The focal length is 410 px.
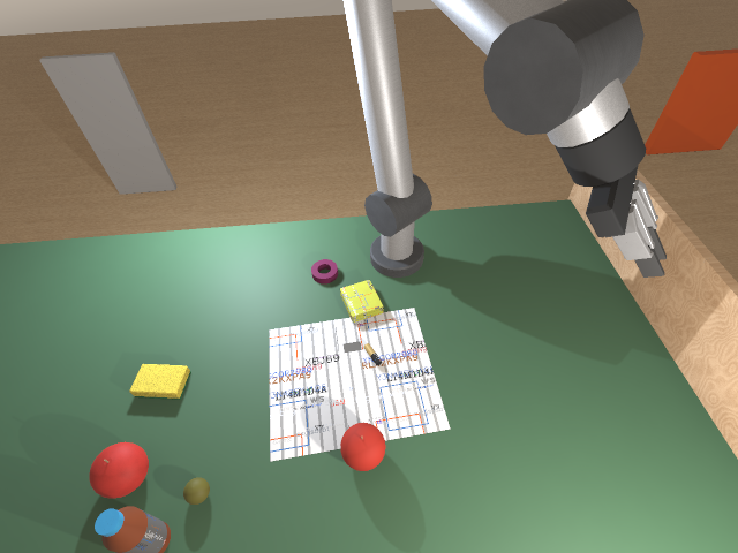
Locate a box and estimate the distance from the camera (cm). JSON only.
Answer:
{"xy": [361, 301], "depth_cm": 91.4}

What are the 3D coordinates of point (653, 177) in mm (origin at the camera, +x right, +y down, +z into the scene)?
(1575, -546, 2291)

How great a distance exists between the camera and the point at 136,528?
22.28 inches

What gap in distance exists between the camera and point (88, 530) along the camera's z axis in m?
0.659

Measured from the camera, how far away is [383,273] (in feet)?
3.241

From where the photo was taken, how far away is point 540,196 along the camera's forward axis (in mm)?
2215

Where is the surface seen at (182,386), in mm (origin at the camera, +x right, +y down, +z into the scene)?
(-362, 214, 804)

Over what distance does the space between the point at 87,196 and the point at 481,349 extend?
7.963 ft

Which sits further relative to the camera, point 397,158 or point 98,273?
point 98,273

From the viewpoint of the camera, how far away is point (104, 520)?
54.2 centimetres

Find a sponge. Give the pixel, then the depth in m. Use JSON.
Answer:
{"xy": [160, 381], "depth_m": 0.797}

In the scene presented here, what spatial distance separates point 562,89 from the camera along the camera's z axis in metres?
0.359

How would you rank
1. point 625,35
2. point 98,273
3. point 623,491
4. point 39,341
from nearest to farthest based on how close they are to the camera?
1. point 625,35
2. point 623,491
3. point 39,341
4. point 98,273

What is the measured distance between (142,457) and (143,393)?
0.142m

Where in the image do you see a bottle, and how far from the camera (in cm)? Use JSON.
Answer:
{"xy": [133, 531], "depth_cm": 56.1}

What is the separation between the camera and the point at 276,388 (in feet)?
2.655

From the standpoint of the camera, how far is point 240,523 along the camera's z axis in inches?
25.94

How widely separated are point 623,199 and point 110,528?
0.737 m

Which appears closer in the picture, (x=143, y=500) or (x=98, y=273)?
(x=143, y=500)

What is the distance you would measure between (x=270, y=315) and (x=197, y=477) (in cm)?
35.3
